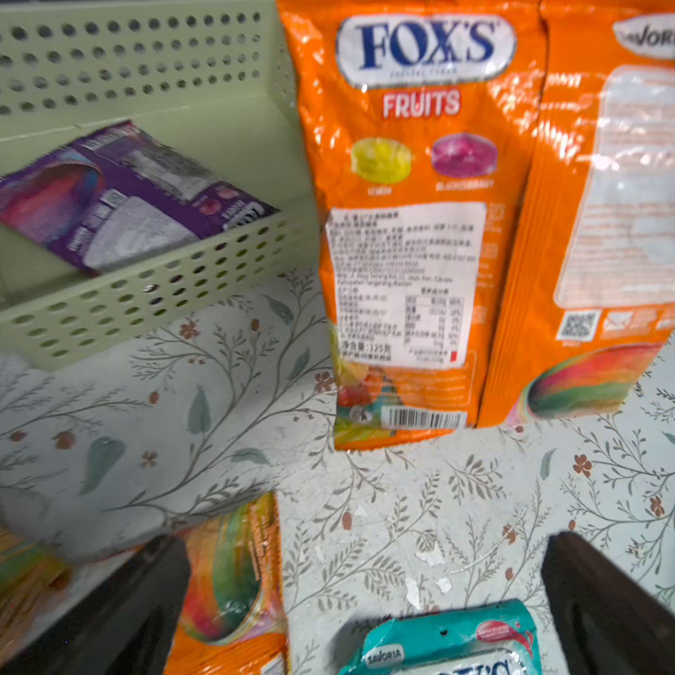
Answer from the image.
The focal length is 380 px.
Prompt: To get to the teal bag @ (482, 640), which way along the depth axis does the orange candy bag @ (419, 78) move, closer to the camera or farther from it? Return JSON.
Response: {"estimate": "farther"}

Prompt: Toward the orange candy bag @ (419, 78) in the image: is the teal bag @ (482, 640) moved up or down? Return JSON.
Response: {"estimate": "up"}

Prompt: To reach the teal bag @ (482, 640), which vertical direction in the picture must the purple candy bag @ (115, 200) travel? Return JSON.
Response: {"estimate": "down"}

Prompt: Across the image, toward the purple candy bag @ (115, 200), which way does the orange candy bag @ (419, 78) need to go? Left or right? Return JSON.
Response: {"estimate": "left"}

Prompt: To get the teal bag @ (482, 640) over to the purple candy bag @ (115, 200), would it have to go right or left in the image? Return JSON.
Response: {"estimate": "left"}

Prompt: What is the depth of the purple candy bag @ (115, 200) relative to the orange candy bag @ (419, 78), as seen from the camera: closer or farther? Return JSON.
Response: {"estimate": "farther"}

